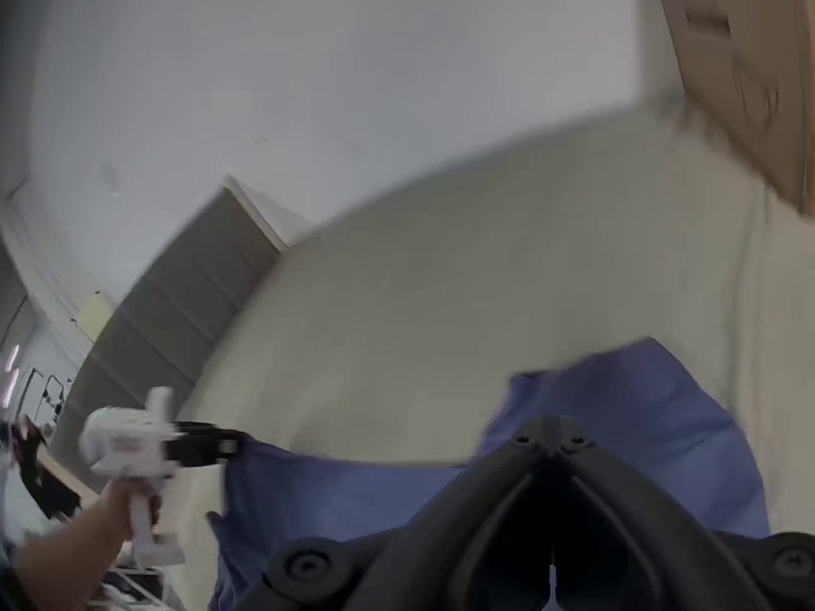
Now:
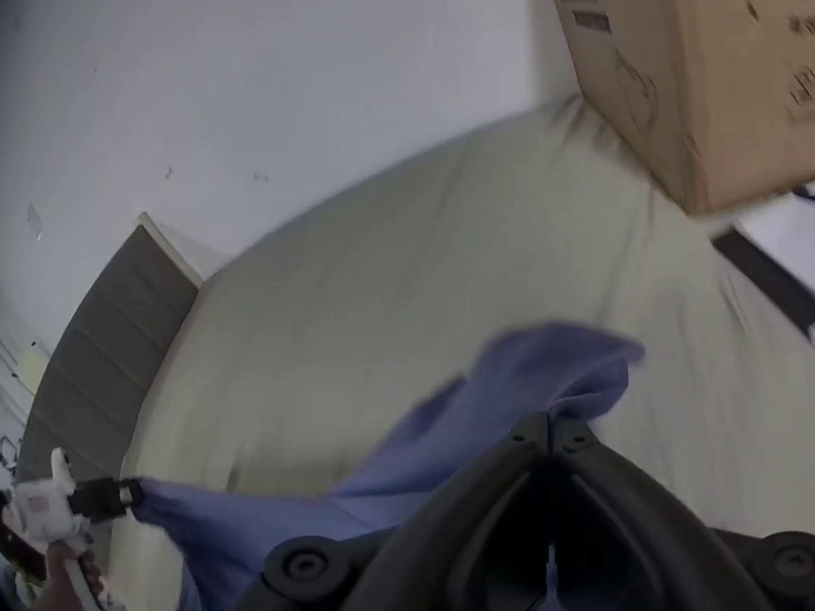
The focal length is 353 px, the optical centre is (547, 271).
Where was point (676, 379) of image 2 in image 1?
[795, 371]
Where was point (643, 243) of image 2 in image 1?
[761, 241]
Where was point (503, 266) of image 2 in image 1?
[623, 252]
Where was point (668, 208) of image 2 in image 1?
[783, 209]
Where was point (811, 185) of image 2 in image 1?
out of view
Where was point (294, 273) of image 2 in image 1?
[392, 245]
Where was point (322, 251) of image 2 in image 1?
[423, 226]
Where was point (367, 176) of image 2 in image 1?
[466, 158]
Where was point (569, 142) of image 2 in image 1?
[679, 138]
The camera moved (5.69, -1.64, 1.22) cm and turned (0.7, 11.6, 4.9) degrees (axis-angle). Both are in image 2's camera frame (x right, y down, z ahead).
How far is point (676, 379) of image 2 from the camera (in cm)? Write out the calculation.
Match in image 1: (795, 371)
Lens distortion: too large to triangulate
Estimated depth ≈ 26.4 cm
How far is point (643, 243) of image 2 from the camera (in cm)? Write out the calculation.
Match in image 1: (761, 241)
Lens distortion: too large to triangulate
Estimated depth ≈ 38.4 cm
